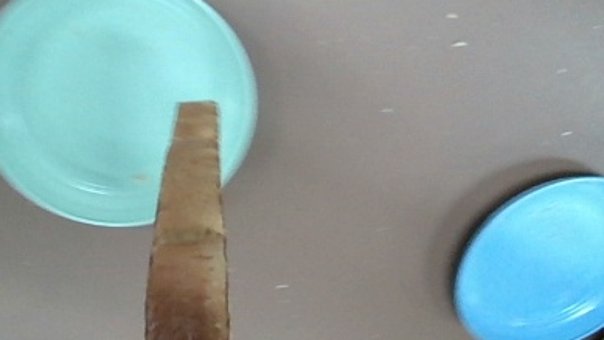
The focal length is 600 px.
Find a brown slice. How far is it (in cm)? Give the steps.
Location: (187, 278)
Endpoints: (146, 314), (227, 314)
Span in the image = 227 - 146 = 81 px
Real span: about 1.7 cm
Distance = focal length * real span / span in the image = 600 * 1.7 / 81 = 12.6 cm
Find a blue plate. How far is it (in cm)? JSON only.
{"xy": [562, 258], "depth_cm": 57.4}
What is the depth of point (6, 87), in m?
0.436
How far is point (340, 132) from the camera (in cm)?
50.2
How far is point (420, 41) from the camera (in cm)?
47.5
